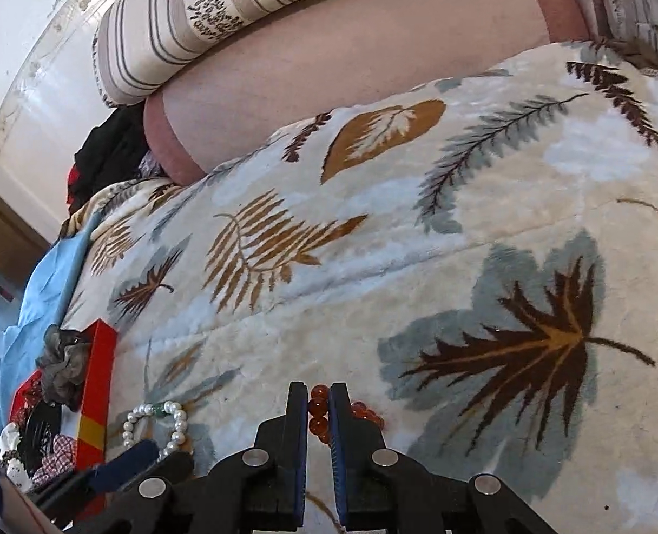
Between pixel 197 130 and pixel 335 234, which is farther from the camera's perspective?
pixel 197 130

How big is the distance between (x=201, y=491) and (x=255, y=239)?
0.842ft

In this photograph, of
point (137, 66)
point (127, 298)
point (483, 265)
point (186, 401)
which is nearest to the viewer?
point (483, 265)

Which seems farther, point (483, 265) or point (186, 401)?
point (186, 401)

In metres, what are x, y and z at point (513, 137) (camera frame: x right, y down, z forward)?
(0.160, -0.117, 0.241)

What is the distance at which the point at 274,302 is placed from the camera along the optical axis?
9.35 inches

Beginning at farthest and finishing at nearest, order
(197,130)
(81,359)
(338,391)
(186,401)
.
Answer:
(197,130) > (81,359) > (186,401) > (338,391)

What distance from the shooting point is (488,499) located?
0.184 feet

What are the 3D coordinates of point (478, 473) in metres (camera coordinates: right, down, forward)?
(0.068, 0.089, 0.116)

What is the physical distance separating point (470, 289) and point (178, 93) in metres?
0.54

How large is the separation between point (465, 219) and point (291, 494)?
0.654ft

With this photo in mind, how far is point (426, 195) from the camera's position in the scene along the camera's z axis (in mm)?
242

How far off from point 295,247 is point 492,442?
200 millimetres

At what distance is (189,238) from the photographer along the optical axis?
37.1 cm

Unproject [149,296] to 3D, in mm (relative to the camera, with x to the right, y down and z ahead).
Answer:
(-202, 29, 333)

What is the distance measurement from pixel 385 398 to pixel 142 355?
0.767ft

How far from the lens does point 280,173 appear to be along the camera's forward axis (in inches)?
14.48

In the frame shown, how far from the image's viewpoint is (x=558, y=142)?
0.21 metres

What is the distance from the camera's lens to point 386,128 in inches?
13.16

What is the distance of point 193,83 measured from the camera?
457 mm

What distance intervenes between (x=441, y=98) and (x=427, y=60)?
0.365ft

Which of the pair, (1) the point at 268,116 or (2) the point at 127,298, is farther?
(1) the point at 268,116

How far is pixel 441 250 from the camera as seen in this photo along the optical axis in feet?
0.67
